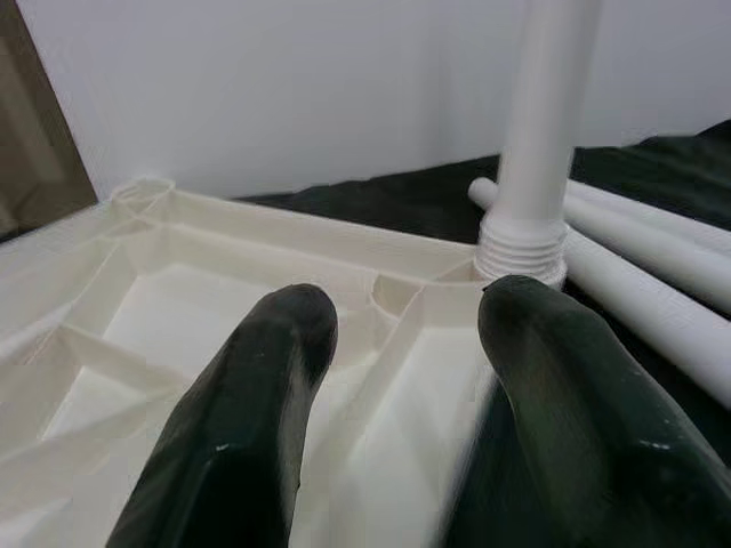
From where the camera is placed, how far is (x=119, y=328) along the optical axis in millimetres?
300

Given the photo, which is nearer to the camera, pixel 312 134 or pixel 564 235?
pixel 564 235

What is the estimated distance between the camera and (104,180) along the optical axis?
1.395 ft

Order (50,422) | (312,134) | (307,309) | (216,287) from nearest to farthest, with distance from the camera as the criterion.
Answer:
(307,309) < (50,422) < (216,287) < (312,134)

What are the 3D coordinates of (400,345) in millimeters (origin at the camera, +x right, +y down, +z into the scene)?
(15, 37, 241)

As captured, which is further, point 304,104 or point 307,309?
point 304,104

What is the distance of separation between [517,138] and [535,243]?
2.06 inches

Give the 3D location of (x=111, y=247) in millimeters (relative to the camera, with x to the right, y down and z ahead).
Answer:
(-195, -20, 346)

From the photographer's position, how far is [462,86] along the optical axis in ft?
1.662

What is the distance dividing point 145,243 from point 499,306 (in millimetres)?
336

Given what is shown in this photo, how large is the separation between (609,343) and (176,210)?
36.7 cm

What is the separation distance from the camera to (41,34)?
14.70 inches

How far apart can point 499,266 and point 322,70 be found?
30.8 centimetres

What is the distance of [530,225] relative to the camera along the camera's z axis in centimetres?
23.4

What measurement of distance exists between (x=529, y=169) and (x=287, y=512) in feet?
0.652

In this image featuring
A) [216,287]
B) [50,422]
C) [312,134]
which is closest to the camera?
[50,422]

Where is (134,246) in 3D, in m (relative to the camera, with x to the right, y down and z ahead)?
(-0.182, -0.021, 0.355)

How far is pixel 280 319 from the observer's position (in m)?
0.077

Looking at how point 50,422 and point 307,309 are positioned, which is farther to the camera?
point 50,422

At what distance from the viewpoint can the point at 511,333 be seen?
85 millimetres

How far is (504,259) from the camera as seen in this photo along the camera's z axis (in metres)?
0.241

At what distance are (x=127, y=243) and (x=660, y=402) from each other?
14.61 inches

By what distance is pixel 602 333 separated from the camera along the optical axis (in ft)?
0.230
